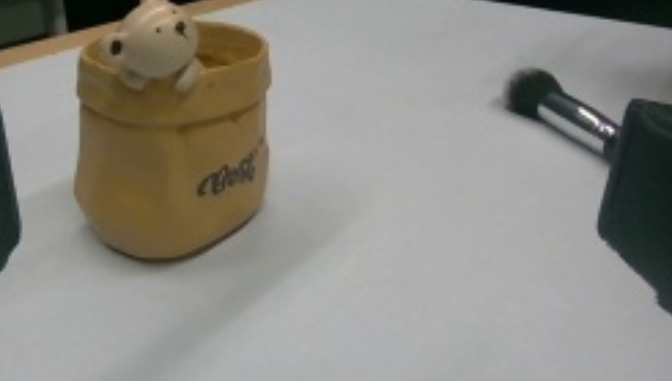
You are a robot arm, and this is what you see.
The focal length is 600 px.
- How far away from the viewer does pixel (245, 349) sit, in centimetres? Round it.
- Approx. 20 centimetres
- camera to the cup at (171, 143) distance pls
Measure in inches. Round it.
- Approx. 8 inches
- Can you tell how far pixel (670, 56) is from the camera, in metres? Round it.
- Approx. 0.51 metres
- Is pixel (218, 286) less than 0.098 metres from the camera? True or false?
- False
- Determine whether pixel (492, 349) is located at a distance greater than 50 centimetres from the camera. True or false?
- False
